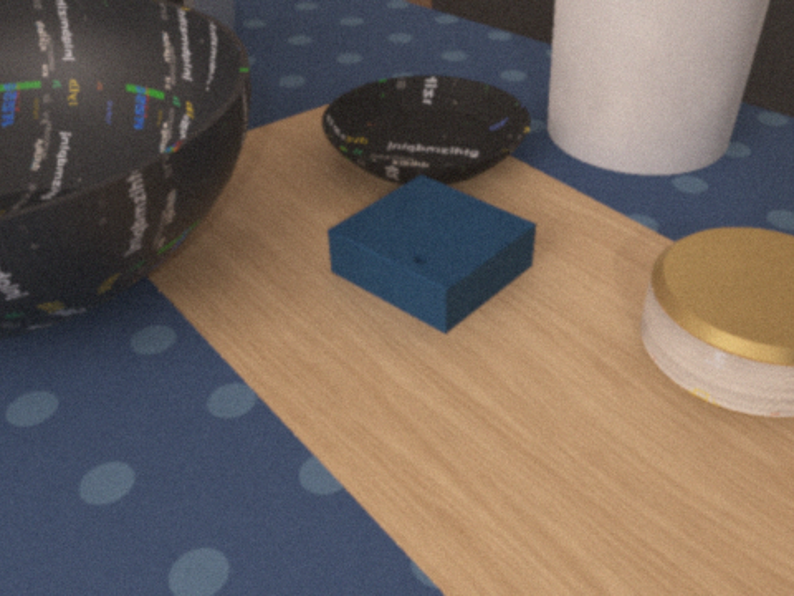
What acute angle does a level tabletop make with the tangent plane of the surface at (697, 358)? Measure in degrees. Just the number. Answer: 90
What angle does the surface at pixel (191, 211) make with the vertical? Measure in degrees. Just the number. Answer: 25
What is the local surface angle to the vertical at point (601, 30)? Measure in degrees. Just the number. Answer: 2
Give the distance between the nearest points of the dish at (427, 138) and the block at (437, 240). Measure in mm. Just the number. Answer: 11
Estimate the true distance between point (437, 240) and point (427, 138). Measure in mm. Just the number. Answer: 135
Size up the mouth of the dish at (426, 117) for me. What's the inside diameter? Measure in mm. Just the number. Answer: 113
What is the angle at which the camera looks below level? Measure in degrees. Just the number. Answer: 38
